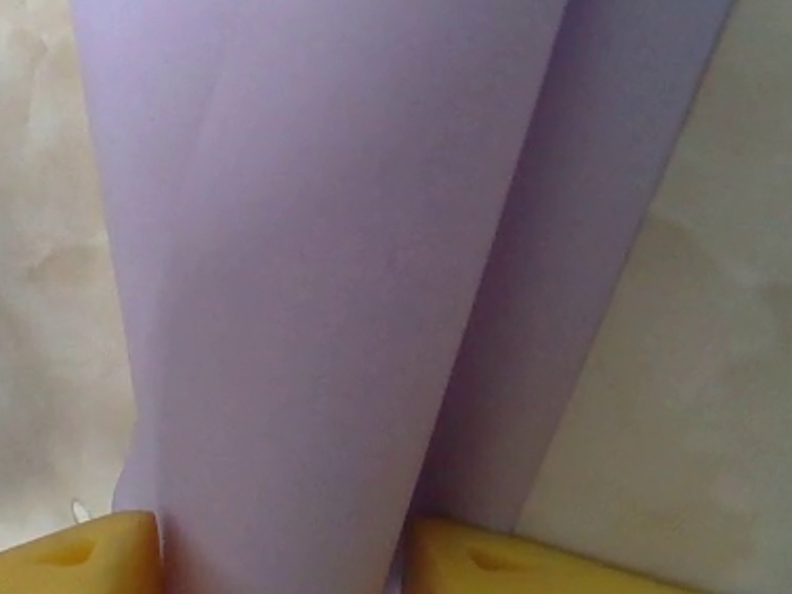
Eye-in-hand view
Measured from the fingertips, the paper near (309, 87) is 6 centimetres away.
